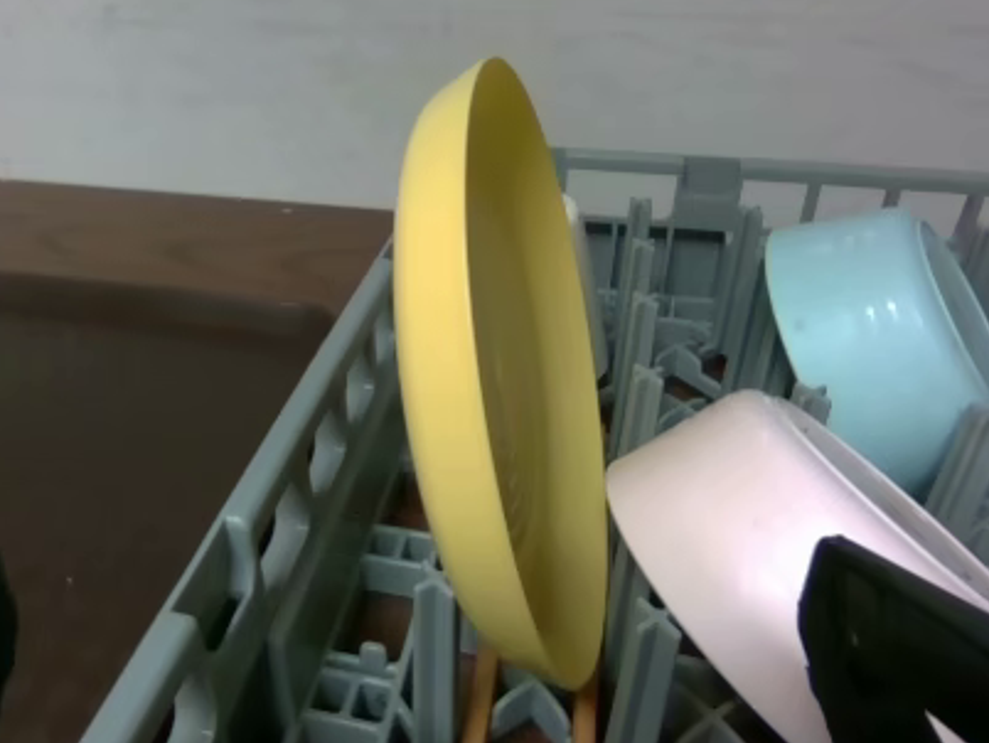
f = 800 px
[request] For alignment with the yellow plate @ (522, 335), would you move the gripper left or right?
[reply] right
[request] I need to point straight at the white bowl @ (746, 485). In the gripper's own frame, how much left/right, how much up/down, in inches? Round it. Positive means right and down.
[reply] (3, 2)
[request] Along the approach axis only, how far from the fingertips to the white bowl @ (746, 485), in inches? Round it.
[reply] 4
